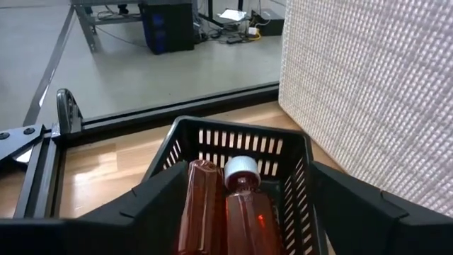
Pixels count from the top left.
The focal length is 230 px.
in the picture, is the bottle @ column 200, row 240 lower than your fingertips yes
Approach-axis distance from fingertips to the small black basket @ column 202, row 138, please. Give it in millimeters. about 99 mm
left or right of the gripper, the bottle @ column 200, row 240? left
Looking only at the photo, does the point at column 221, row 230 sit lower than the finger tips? yes
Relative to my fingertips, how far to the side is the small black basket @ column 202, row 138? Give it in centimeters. 3.5 cm left
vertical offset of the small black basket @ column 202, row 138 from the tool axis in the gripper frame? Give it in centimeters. 2.4 cm down
